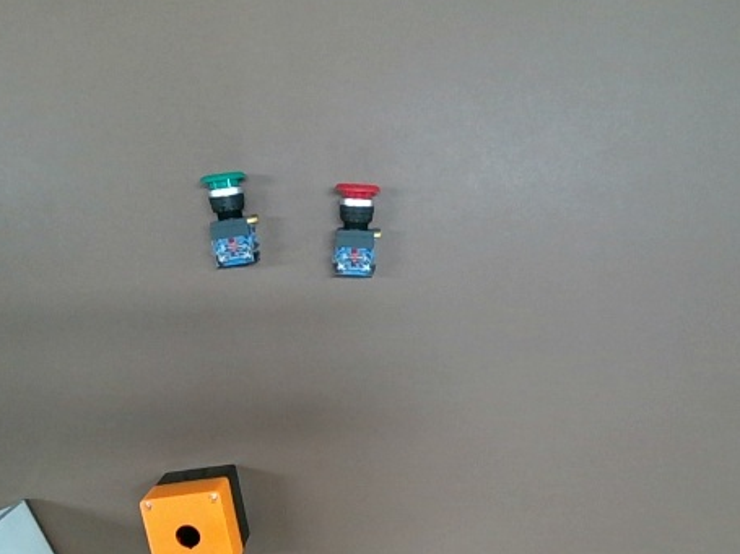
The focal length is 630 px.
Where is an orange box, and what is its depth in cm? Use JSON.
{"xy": [192, 512], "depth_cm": 54.8}
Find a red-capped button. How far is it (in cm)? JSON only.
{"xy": [352, 190], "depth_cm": 52.6}
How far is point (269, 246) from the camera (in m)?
0.559
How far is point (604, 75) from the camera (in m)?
0.526
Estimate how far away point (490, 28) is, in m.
0.518
